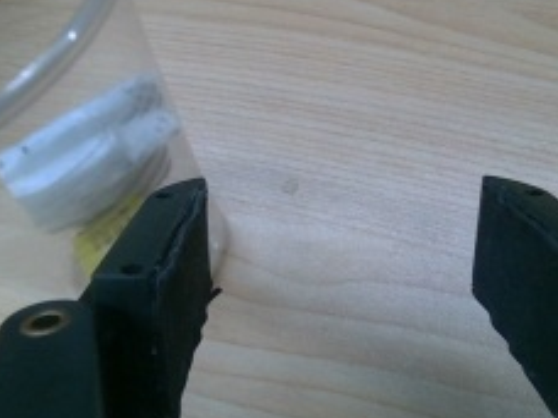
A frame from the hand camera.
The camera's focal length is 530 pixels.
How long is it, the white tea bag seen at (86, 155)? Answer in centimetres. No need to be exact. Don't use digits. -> four centimetres
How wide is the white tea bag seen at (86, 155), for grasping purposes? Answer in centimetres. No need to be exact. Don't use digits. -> two centimetres
